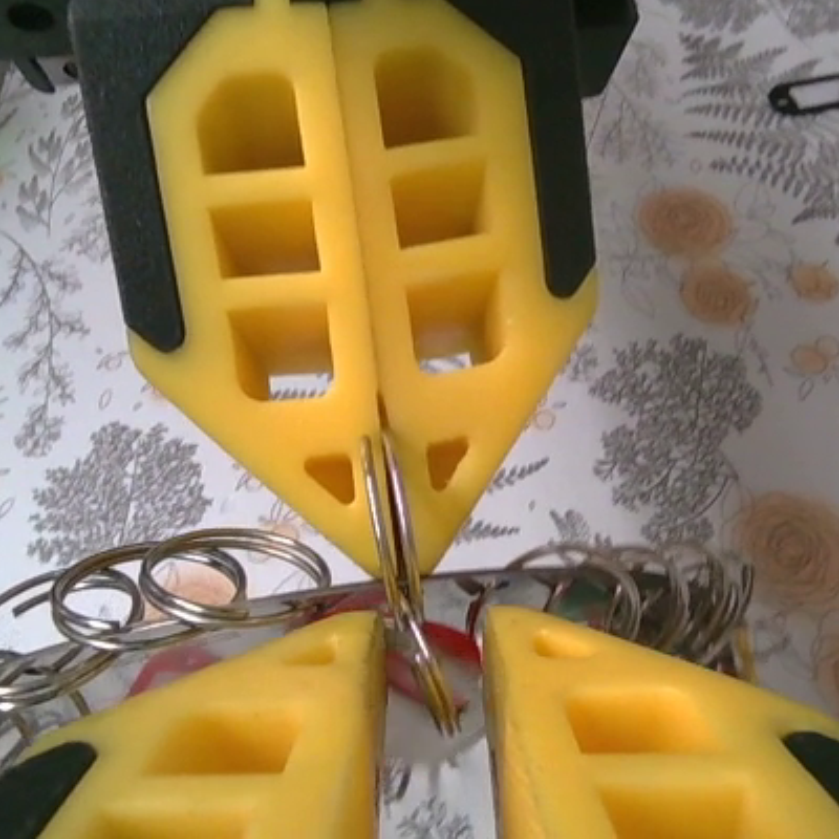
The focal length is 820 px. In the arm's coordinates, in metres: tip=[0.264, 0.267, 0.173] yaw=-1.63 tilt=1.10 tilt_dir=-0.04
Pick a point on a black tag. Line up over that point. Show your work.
Black tag: at (835, 95)
Going straight down, the gripper lands at: (451, 828)
Offset right in the picture ~ 0.196 m
Offset up in the picture ~ 0.300 m
Picture right, in the arm's axes = (cos(yaw), sin(yaw)) = (cos(-1.63), sin(-1.63)) = (-0.059, -0.998)
Picture up, in the arm's axes = (-sin(yaw), cos(yaw)) = (0.998, -0.059)
Move = offset right * picture right + offset up * picture up = 0.196 * (-0.059, -0.998) + 0.300 * (0.998, -0.059) = (0.288, -0.213) m
Goal = tip + move = (0.264, 0.267) + (0.288, -0.213) = (0.552, 0.054) m
Length of the move = sqrt(0.288**2 + (-0.213)**2) = 0.358 m
Lined up already (within 0.02 m)? 0.358 >= 0.02, so no
